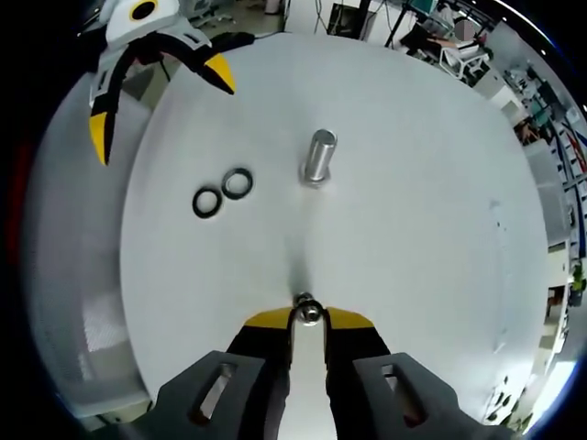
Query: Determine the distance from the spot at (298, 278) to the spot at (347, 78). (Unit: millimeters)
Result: 312mm
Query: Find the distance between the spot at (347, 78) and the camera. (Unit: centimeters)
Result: 25cm
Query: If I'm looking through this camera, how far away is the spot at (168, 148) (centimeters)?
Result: 19cm
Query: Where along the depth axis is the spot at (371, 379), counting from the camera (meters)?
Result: 0.04m
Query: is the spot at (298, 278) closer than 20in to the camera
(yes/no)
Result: Yes
